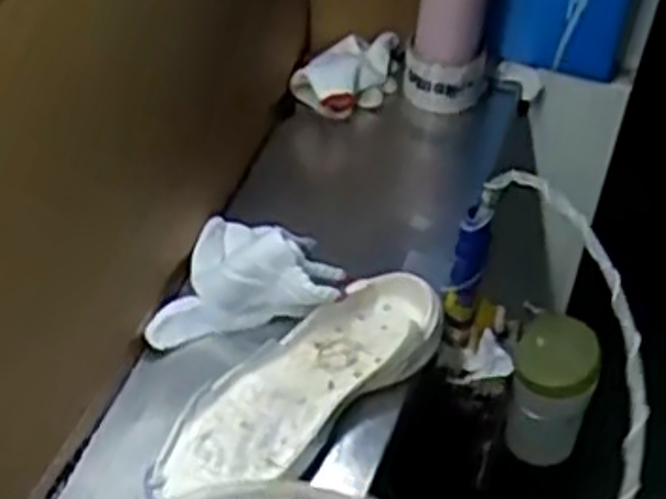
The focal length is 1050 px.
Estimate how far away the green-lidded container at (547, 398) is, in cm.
94.4
